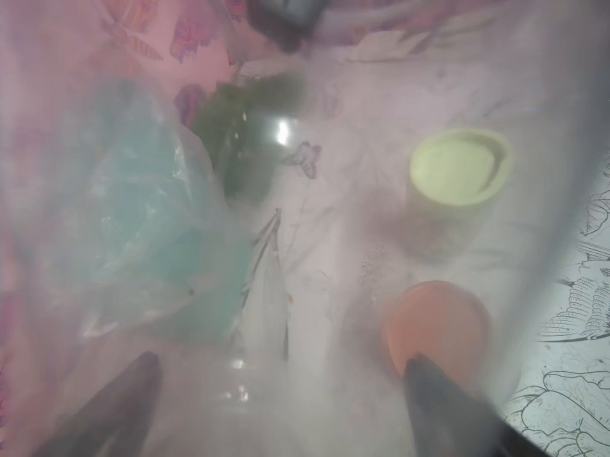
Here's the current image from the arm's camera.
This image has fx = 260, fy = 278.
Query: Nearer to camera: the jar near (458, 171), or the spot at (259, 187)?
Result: the jar near (458, 171)
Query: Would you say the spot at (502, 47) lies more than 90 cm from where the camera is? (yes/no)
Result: no
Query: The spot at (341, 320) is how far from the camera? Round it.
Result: 33 cm
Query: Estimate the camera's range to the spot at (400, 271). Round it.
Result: 34 cm
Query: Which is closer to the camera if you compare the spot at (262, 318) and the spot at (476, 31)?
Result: the spot at (262, 318)
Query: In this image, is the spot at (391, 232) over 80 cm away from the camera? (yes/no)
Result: no
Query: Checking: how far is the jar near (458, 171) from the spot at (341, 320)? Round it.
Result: 20 cm
